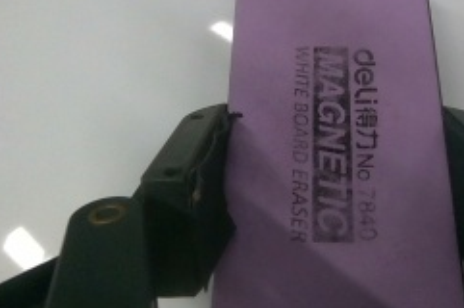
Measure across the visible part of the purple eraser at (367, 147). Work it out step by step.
Real size ~ 4.3 cm
Opposite edges: (230, 147), (443, 147)
Apparent size = 443 - 230 = 213 px
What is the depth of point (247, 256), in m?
0.079
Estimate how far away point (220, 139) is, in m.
0.083
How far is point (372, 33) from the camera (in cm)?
9.1
